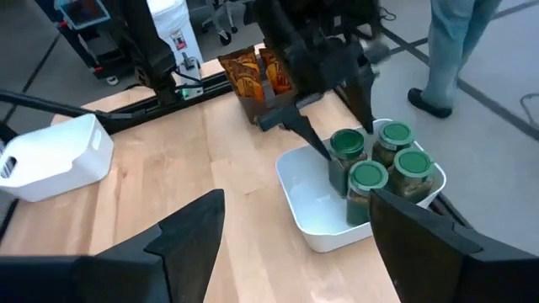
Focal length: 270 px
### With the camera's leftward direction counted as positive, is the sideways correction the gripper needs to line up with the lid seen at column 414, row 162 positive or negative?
negative

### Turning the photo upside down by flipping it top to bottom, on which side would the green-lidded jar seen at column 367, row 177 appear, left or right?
right

